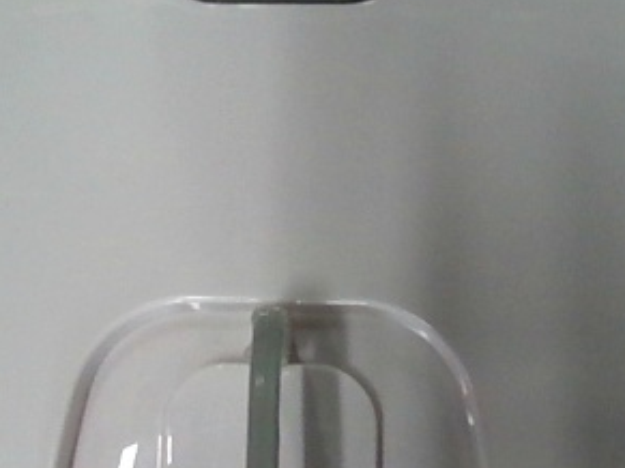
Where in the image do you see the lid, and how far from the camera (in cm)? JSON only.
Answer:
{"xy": [260, 140], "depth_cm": 20.9}

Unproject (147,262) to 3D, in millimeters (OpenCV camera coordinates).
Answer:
(-40, 7, 201)

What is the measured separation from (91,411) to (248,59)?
95mm

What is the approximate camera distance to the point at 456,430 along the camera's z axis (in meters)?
0.19

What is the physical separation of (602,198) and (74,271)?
0.13m

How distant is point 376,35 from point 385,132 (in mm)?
26

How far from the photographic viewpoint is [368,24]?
0.710 ft

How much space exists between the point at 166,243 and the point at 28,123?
47mm

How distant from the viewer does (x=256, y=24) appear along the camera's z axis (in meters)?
0.22

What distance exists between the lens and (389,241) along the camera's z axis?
0.20 m

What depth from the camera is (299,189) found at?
0.20 metres

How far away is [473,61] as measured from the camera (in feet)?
0.70

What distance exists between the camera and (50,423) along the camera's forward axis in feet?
0.62

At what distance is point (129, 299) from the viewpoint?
199mm

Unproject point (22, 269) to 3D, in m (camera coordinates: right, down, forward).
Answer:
(-0.070, 0.009, 0.201)
